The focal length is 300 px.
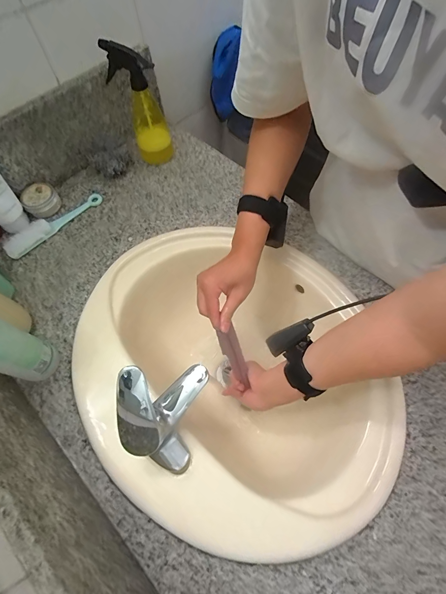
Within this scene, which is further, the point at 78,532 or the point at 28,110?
the point at 28,110

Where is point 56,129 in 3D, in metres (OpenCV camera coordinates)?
(-0.322, -0.323, 0.571)

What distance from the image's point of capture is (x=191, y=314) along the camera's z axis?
57.4 cm

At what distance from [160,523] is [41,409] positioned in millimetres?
239

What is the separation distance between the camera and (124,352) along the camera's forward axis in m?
0.51

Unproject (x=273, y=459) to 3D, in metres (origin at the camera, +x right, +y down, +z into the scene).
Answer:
(0.081, 0.263, 0.479)

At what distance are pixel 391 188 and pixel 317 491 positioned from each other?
40.1 cm

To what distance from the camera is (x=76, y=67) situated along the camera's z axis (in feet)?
2.05

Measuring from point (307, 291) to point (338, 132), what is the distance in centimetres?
28.0

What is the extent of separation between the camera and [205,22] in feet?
2.17

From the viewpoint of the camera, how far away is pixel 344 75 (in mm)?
271

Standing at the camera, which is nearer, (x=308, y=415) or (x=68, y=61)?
(x=308, y=415)

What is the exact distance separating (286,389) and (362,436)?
0.419ft

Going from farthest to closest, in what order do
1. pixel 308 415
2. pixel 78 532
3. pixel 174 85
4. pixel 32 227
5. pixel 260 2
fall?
pixel 174 85
pixel 32 227
pixel 308 415
pixel 78 532
pixel 260 2

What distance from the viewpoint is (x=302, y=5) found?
23.7 cm

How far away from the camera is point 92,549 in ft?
1.02

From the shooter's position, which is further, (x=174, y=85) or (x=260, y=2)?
(x=174, y=85)

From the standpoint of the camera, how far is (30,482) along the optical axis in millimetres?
310

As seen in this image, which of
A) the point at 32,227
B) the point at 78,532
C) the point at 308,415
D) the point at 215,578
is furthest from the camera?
the point at 32,227

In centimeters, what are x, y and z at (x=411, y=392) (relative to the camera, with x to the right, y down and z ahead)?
(27.8, 14.1, 43.7)

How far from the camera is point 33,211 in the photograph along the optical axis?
0.58 metres

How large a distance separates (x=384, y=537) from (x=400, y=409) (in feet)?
0.52

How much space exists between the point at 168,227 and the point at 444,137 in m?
0.46
